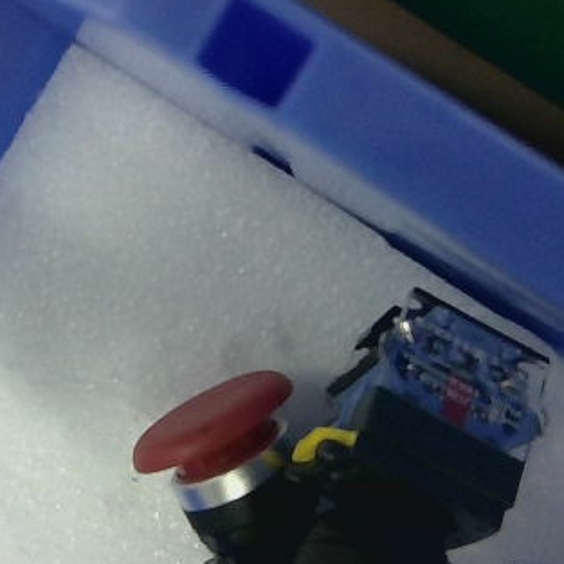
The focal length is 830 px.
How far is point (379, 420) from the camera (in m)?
0.155
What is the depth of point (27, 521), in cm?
21.1
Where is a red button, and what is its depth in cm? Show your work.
Pixel: (220, 429)
Opposite edges: (136, 471), (290, 394)
Span in the image = sqrt((290 - 136)**2 + (471 - 394)**2) = 172 px
Actual span ~ 3.6 cm
Distance from the camera = focal length * actual span / span in the image = 830 * 3.6 / 172 = 17.4 cm
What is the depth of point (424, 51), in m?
0.195
